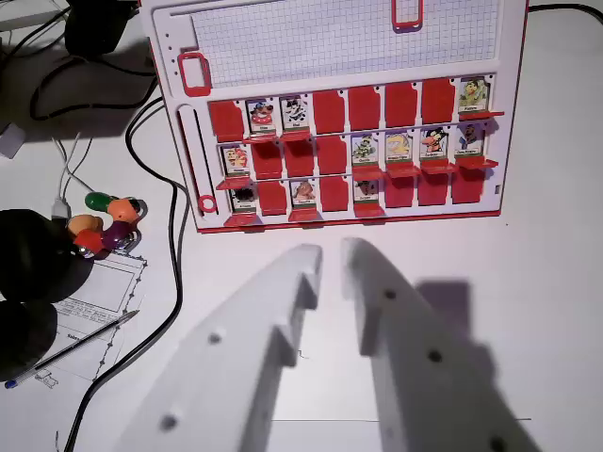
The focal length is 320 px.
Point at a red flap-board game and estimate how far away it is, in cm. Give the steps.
Pixel: (359, 112)
Endpoints: (170, 115), (513, 115)
Size in pixels = 513 - 170 = 343 px
True size ~ 30.7 cm
Distance = focal length * true size / size in pixels = 320 * 30.7 / 343 = 28.6 cm
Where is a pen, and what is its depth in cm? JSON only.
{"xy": [114, 324], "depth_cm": 32.9}
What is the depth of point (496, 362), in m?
0.277
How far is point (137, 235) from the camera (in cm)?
36.4
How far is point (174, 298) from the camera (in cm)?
33.2
